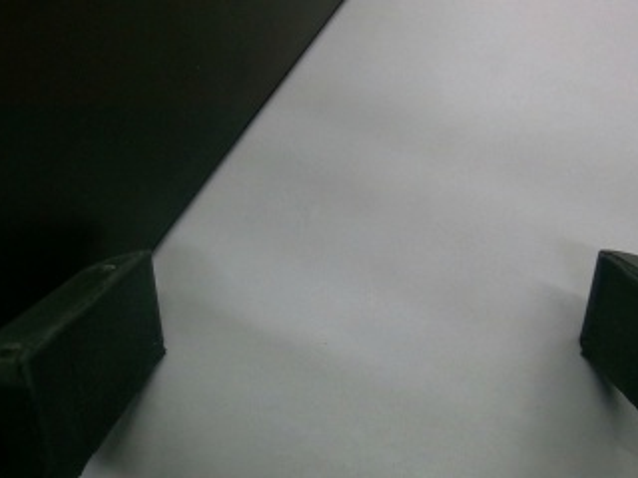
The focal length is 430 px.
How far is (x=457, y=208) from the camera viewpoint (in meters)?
0.102

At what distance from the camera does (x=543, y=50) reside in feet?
0.402

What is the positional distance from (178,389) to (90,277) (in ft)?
0.091

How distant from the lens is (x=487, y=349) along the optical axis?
0.288 feet

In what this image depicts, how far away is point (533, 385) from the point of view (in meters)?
0.084

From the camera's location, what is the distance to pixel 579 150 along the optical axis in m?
0.107

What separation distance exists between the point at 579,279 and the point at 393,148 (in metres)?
0.053

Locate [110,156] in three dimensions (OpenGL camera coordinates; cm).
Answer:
(-3.8, 1.5, -8.1)

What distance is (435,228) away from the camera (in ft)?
0.329

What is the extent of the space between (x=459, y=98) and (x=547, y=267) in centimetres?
5.2

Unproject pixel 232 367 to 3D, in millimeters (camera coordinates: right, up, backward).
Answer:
(-18, -26, -90)

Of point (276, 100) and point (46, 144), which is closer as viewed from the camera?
point (46, 144)

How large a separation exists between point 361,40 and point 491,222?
0.222 ft

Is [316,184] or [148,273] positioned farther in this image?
[316,184]

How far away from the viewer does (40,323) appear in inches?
2.22

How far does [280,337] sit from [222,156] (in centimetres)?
4.9

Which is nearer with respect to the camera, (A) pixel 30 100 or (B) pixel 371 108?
(A) pixel 30 100

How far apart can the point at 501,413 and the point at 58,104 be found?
9.5cm

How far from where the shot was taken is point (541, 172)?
0.105 metres

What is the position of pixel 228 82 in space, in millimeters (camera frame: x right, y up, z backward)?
(-21, 37, -103)

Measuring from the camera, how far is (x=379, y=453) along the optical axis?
0.081 metres
